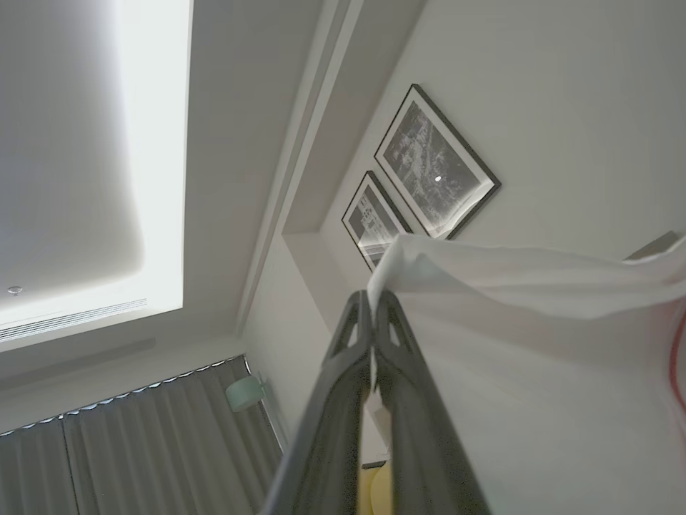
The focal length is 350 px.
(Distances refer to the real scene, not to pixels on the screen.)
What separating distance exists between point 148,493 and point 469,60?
363.3 cm

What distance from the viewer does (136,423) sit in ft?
9.946

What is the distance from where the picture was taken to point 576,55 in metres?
1.013

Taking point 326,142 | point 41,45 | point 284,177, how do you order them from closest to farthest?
point 41,45, point 326,142, point 284,177

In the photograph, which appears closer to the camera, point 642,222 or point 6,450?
point 642,222

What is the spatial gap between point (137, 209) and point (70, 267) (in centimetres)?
62.7

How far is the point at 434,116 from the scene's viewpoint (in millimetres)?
1437

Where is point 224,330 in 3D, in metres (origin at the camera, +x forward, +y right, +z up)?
(3.612, -1.196, -0.739)

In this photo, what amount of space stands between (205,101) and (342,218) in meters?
0.917

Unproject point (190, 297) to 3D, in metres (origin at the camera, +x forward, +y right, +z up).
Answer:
(2.873, -1.217, -0.320)

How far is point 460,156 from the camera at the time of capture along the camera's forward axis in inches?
53.56

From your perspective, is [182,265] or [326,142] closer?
[326,142]

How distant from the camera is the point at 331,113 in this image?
1.702m

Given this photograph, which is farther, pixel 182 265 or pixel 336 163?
pixel 182 265

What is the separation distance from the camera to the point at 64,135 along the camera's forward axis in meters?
1.595

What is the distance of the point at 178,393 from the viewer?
3.287m

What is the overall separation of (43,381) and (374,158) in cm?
322.2

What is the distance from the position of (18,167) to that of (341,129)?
4.832 ft

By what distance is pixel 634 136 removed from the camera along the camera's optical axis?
36.35 inches

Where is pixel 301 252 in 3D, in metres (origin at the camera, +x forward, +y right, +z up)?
(2.312, -0.269, 0.034)

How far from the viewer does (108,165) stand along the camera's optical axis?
179.6 centimetres

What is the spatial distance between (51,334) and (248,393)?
4.747ft

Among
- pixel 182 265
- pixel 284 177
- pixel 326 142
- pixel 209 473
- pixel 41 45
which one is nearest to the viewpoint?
pixel 41 45
